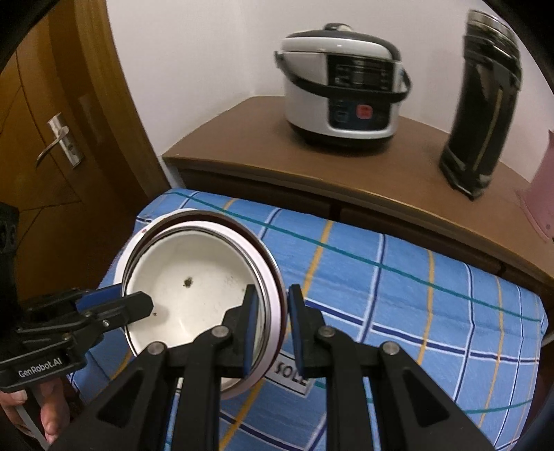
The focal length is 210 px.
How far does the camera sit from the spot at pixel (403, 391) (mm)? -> approx. 43 mm
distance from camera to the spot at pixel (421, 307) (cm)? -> approx. 19.5 cm
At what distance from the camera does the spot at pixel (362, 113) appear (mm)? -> approx. 246 mm
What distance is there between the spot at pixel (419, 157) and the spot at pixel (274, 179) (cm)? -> approx. 28.1 cm
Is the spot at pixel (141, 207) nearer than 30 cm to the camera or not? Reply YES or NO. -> NO
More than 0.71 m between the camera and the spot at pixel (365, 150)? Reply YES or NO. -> NO
